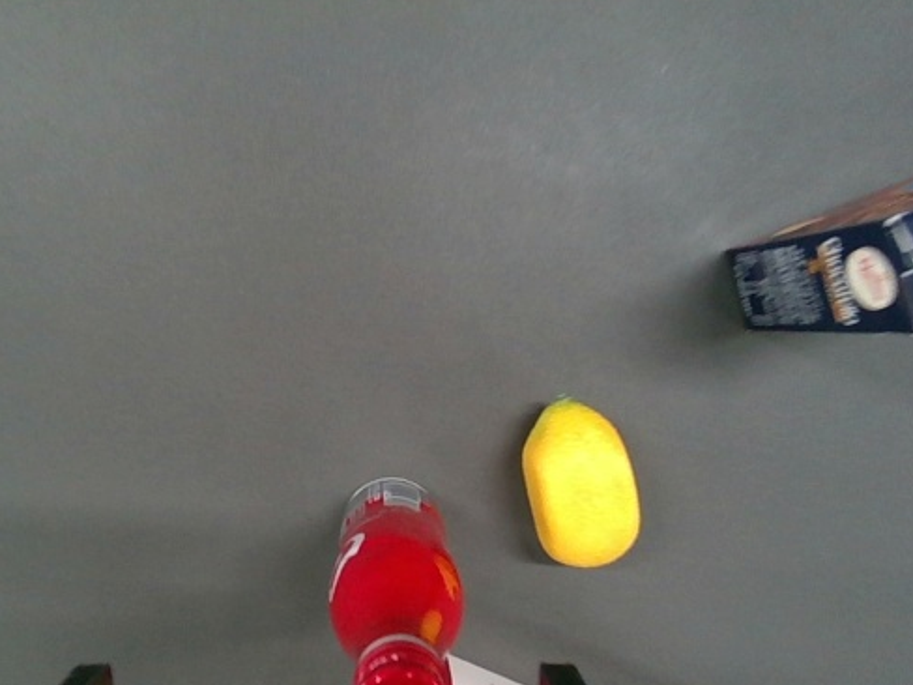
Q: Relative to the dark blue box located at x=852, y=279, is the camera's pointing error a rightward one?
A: no
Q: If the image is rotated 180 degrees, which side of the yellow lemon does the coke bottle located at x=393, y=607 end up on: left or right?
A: right
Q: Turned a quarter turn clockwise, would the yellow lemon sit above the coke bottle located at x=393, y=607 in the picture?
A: no
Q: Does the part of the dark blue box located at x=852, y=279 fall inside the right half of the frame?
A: yes
